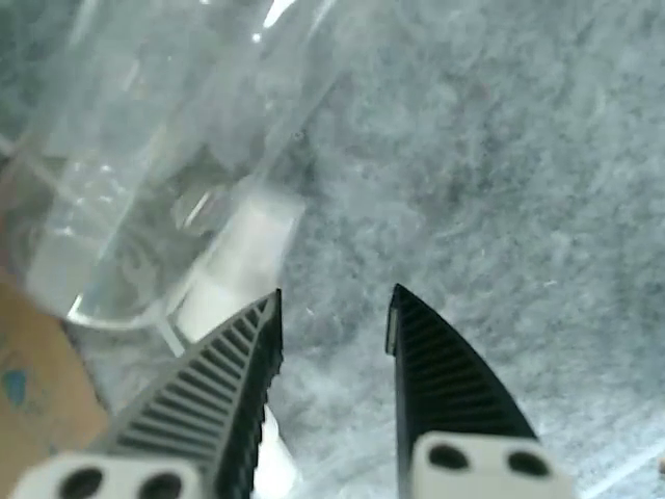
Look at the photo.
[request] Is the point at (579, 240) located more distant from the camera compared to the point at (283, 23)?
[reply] Yes
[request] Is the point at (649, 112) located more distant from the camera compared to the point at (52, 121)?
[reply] Yes
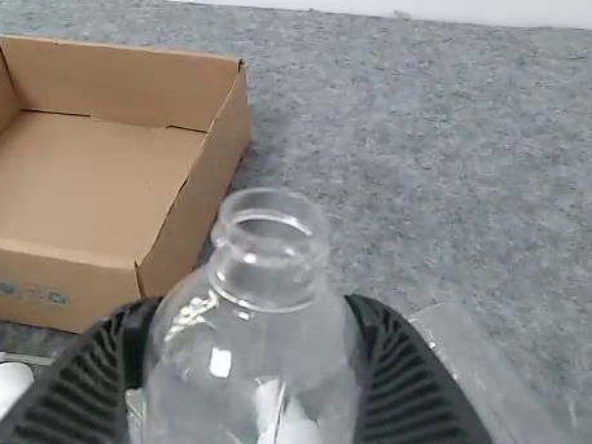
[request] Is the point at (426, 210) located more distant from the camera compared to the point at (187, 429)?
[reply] Yes
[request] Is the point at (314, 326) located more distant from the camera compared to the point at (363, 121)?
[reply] No
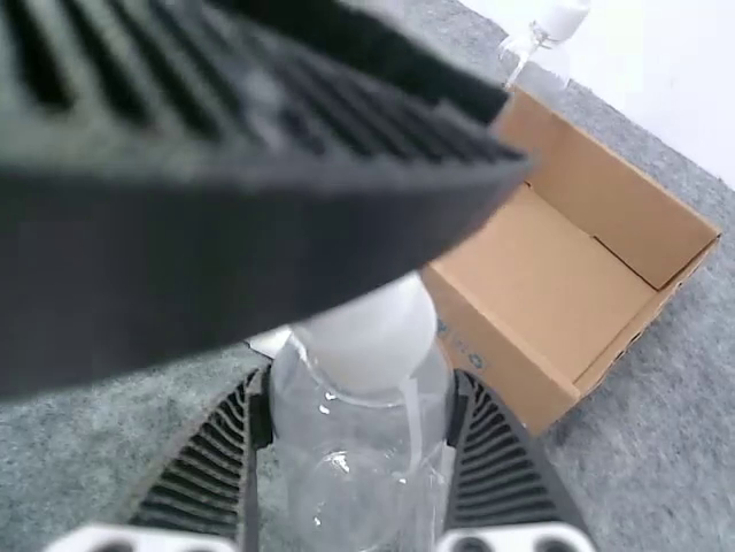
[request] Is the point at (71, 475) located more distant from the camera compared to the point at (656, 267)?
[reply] No
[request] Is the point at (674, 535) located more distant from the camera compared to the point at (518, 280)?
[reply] No
